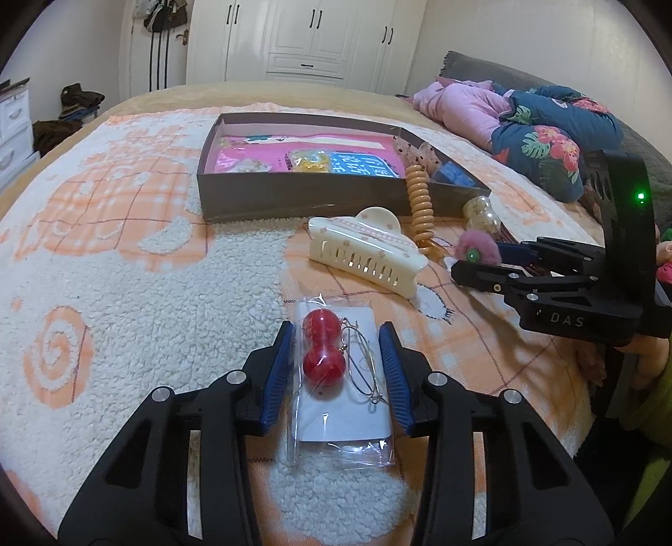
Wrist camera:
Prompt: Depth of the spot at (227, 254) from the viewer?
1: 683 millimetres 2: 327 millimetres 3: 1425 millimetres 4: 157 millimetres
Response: 4

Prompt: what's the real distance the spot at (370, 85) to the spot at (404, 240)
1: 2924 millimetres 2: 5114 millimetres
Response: 1

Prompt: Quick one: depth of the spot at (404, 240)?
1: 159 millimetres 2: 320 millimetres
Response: 1

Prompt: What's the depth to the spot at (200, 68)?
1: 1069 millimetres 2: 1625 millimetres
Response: 2

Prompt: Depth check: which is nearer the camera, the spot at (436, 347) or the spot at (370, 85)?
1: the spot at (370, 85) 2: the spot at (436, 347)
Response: 2

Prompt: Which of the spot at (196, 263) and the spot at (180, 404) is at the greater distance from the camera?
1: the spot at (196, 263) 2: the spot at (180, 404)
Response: 1

